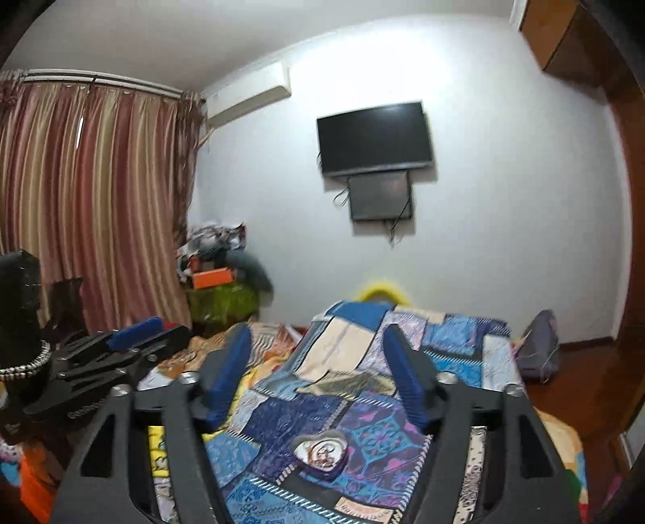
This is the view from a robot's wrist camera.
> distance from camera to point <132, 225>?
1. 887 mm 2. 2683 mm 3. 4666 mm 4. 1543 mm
4. 1543 mm
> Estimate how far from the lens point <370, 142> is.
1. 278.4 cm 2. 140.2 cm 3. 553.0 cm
2. 140.2 cm
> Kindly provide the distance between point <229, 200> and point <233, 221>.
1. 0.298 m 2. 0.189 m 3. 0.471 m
2. 0.189 m
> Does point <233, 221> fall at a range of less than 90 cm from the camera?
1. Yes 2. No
2. No
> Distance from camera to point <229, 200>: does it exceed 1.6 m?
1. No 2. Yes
2. Yes
